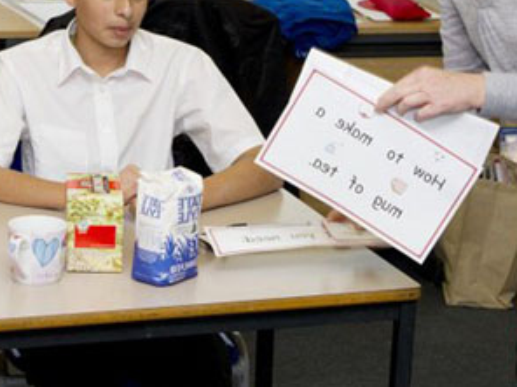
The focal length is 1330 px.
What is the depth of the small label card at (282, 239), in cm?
185.7
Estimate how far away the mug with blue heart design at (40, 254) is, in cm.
169.8
